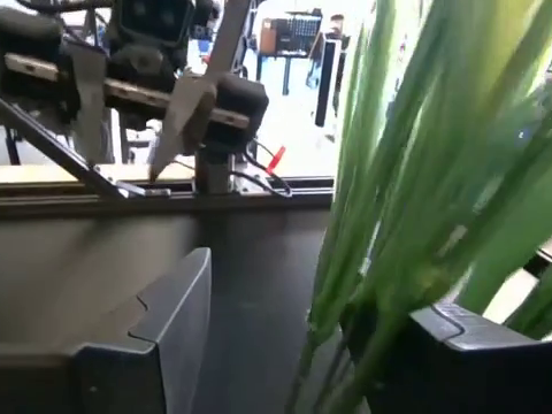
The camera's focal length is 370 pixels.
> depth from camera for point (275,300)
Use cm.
37.6 cm
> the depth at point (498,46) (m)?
0.066 m
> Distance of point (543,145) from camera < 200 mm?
yes
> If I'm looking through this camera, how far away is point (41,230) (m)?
0.442 m
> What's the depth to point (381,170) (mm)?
82 mm
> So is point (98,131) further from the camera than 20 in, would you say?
no
